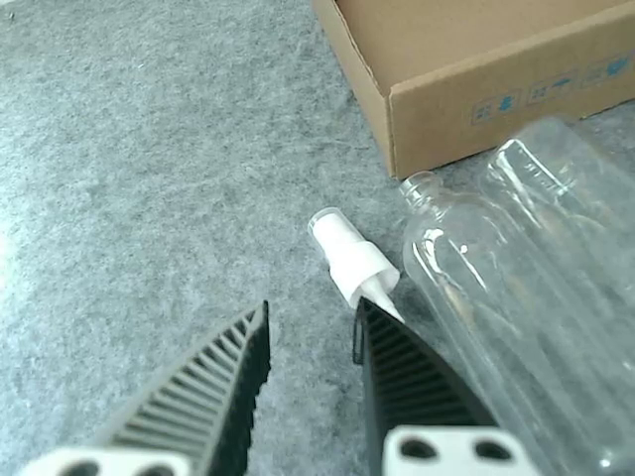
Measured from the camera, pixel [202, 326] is 20.4 cm away.
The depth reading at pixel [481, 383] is 15.8 cm.
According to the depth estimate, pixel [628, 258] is 15.1 cm from the camera.
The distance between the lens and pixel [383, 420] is 8.6 cm.
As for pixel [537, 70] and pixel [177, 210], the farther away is pixel [177, 210].
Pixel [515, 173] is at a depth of 17.9 cm.
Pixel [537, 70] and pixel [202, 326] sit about 17.0 cm from each other.
